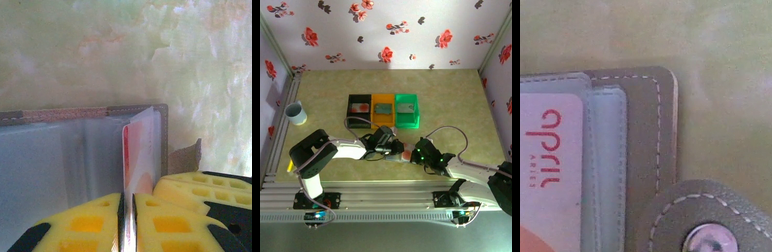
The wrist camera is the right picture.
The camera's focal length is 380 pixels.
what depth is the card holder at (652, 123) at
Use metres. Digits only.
0.092
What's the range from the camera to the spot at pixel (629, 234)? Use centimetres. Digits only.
8.9
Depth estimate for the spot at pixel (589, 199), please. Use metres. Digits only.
0.090
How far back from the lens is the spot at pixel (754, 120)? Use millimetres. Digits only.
91
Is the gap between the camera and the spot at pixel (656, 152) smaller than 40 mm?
No.
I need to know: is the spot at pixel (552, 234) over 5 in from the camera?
No.
